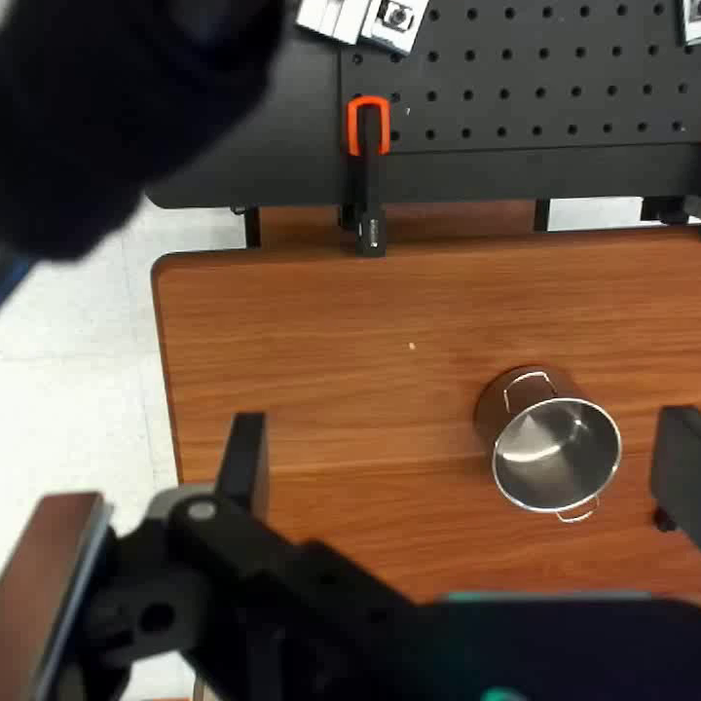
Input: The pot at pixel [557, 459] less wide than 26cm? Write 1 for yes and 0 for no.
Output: 1
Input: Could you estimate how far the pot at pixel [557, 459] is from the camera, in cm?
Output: About 59.1cm from the camera.
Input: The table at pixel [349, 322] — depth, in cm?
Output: Depth: 54.6cm.
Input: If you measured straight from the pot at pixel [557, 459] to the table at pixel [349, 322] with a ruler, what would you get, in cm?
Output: Approximately 21.0cm.
